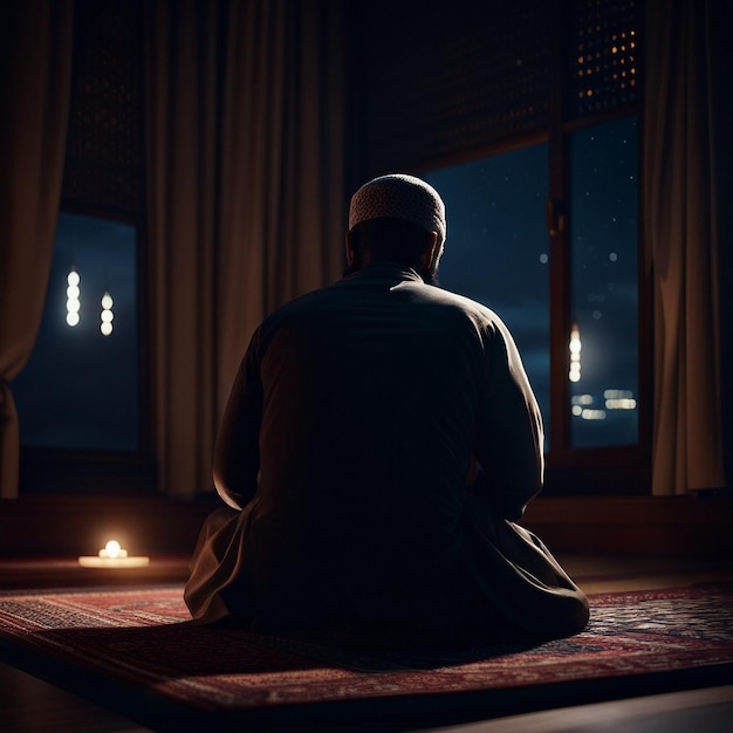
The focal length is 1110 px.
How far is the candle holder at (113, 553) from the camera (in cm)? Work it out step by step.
Edges: (78, 558), (148, 558)
True size ≈ 24.9 cm
Size in pixels = 148 − 78 = 70 px
Distance from the camera = focal length × true size ÷ size in pixels = 1110 × 24.9 ÷ 70 = 394.8 cm
